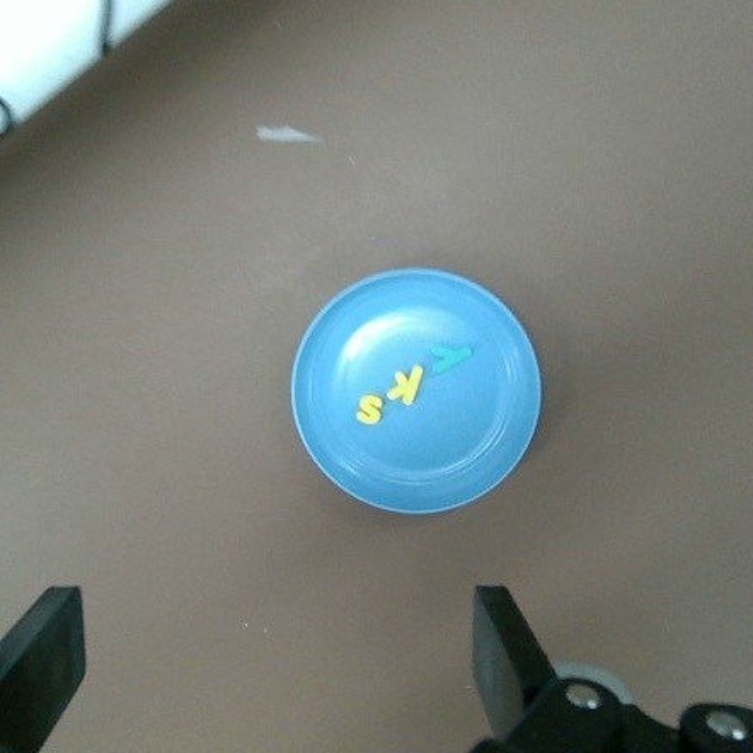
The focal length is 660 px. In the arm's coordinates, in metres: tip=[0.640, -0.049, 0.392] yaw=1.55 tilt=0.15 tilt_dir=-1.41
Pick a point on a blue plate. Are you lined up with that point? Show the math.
Blue plate: pixel (416, 370)
Where the gripper would land: (381, 372)
Error right in the picture ~ 0.029 m
Error up in the picture ~ 0.002 m
Picture right, in the arm's axes = (cos(yaw), sin(yaw)) = (cos(1.55), sin(1.55)) = (0.021, 1.000)
Picture up, in the arm's axes = (-sin(yaw), cos(yaw)) = (-1.000, 0.021)
Move = error right * picture right + error up * picture up = 0.029 * (0.021, 1.000) + 0.002 * (-1.000, 0.021) = (-0.001, 0.029) m
New position = tip + move = (0.640, -0.049) + (-0.001, 0.029) = (0.639, -0.020) m
Distance to move = sqrt((-0.001)**2 + 0.029**2) = 0.029 m
Lined up (within 0.02 m)? 0.029 >= 0.02, so no
